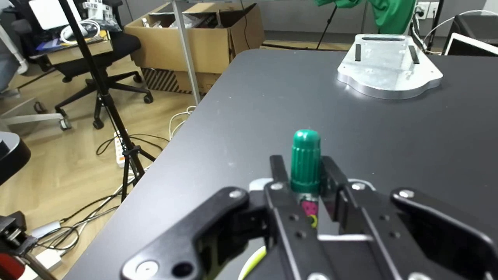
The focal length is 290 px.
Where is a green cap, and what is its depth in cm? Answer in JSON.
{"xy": [305, 160], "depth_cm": 15.5}
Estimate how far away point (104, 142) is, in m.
1.752
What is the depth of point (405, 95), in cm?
52.2
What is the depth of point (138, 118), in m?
1.951
